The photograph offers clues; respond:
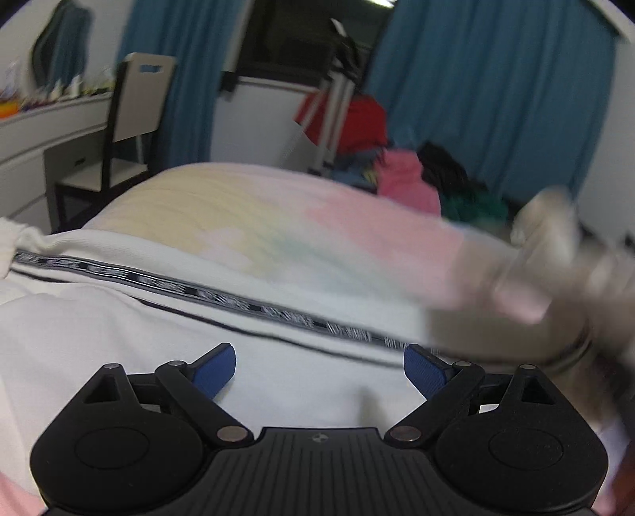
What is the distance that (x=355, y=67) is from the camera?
3.114 ft

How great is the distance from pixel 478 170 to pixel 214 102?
1544mm

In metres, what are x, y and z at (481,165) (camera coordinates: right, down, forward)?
(0.906, -0.622, 1.403)

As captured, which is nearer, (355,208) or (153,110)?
(355,208)

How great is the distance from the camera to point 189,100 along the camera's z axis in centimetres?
137.2

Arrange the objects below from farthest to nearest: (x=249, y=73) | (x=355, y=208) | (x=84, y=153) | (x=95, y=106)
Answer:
1. (x=249, y=73)
2. (x=84, y=153)
3. (x=95, y=106)
4. (x=355, y=208)

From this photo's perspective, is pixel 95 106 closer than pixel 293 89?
Yes

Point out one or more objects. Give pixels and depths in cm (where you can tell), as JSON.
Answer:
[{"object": "pastel bed cover", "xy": [238, 214]}, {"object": "white garment", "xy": [119, 318]}, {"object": "chair", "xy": [131, 119], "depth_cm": 87.9}, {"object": "white desk", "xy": [48, 131]}]

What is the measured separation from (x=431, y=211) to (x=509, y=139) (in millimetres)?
797

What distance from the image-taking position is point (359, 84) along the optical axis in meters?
1.314

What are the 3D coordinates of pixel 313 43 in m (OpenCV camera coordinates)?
(-0.041, -1.329, 1.300)

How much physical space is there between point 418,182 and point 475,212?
0.300m

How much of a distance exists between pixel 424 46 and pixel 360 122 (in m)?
0.627

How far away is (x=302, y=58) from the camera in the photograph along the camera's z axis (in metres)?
1.358

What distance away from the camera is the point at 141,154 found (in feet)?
4.614

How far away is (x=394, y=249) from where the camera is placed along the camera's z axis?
0.472 m

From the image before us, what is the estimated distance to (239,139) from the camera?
157.9 cm

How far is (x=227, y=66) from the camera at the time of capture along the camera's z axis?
1.346 meters
